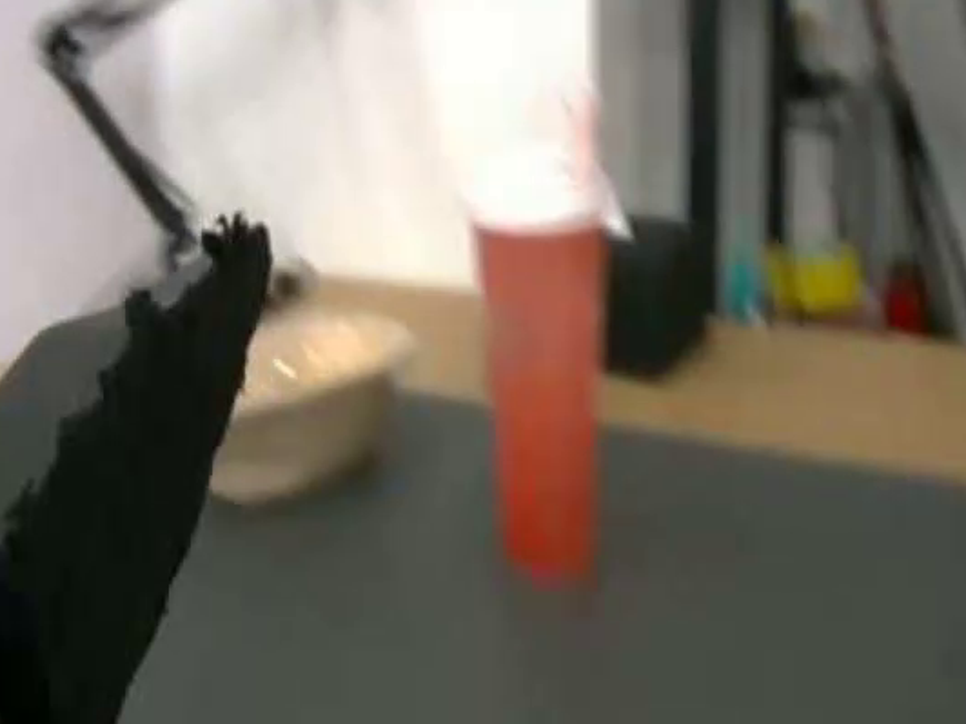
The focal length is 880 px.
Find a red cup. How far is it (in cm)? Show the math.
Location: (540, 273)
Opposite edges: (490, 401), (594, 397)
Apparent size = sqrt((594 - 490)**2 + (401 - 397)**2) = 104 px
True size ~ 6.2 cm
Distance from the camera = focal length * true size / apparent size = 880 * 6.2 / 104 = 52.5 cm
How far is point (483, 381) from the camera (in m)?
0.851
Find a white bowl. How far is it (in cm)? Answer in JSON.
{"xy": [322, 387], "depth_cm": 61.6}
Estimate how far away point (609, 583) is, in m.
0.544
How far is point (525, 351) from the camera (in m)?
0.510
